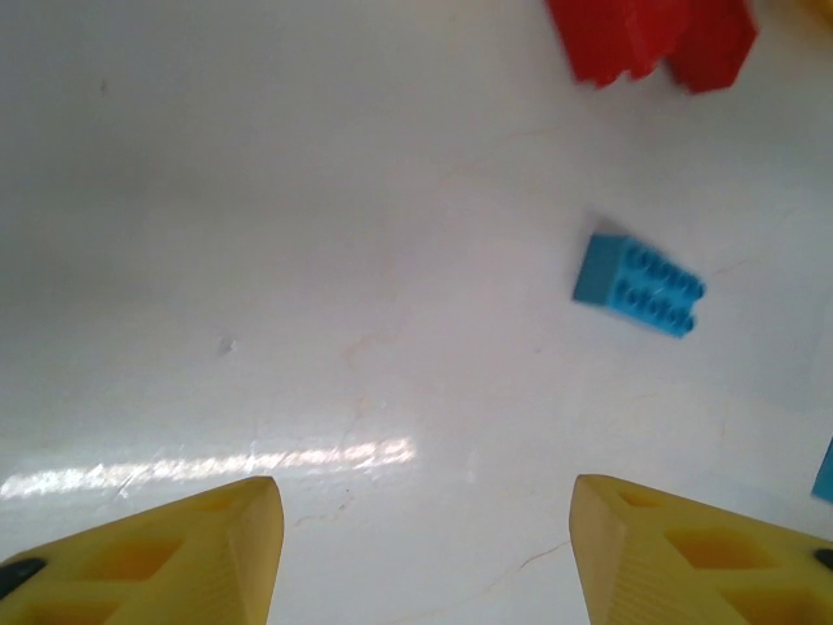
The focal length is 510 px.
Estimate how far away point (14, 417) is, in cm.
12.5
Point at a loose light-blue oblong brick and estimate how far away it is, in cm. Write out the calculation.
Position in the image: (638, 284)
Opposite edges: (629, 316), (654, 247)
Apparent size = √((654 − 629)² + (316 − 247)²) = 73 px
Actual size ≈ 3.2 cm
Depth = focal length × actual size / apparent size = 510 × 3.2 / 73 = 22.4 cm
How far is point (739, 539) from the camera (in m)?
0.069
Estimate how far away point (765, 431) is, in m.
0.355
